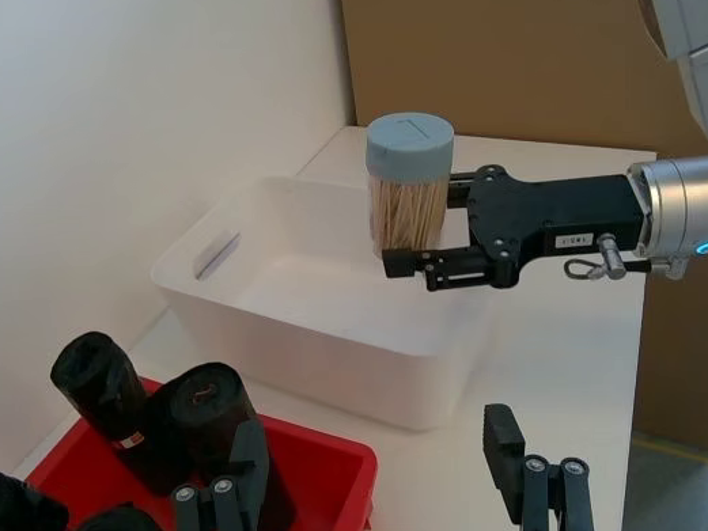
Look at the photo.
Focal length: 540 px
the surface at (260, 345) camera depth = 18 inches
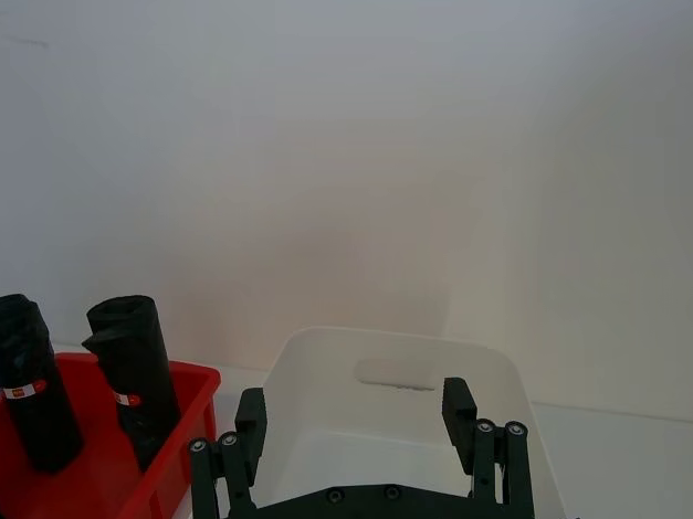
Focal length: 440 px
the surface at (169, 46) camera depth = 15 inches
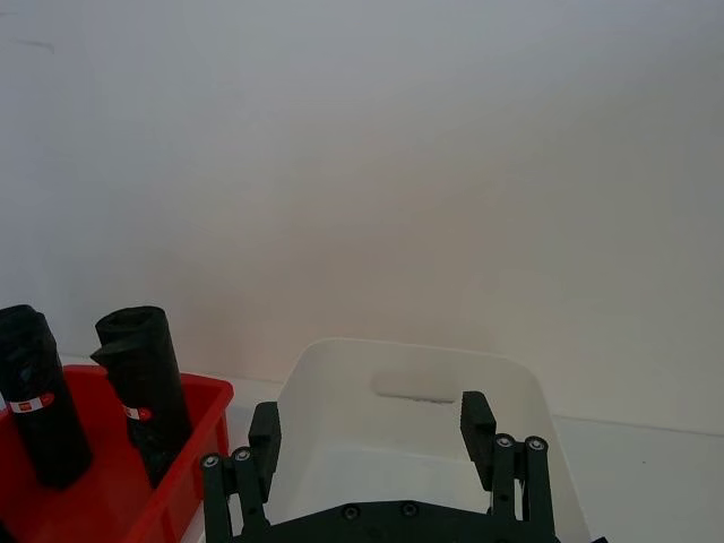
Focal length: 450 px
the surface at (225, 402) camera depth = 15 inches
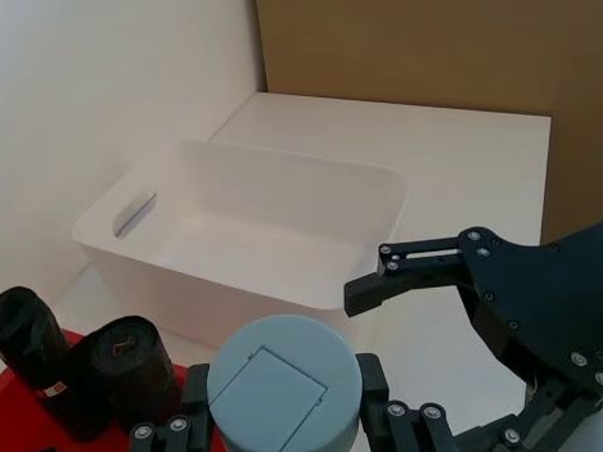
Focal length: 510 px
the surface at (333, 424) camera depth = 6 inches
